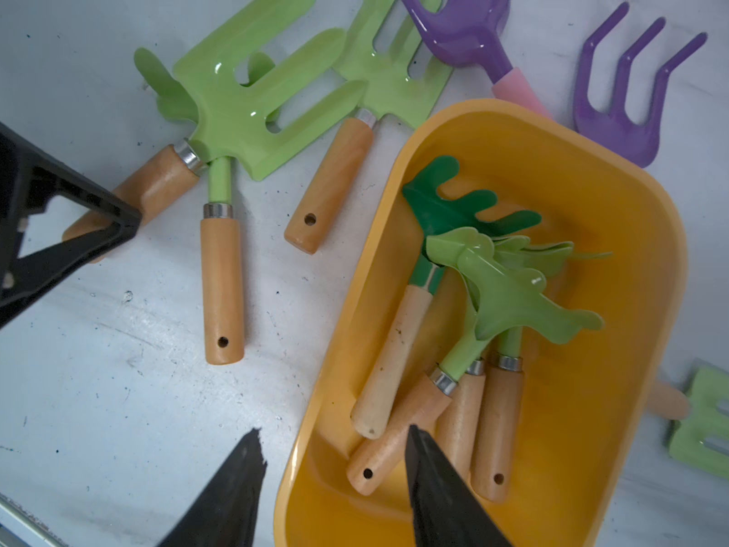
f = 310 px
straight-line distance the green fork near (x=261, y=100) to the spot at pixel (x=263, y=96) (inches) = 0.1
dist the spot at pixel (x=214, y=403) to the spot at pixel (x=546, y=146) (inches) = 9.3
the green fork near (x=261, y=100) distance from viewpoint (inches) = 6.9
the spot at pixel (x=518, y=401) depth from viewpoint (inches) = 8.3
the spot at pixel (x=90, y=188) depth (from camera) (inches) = 4.8
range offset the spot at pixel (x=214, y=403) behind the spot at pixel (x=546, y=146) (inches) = 1.0
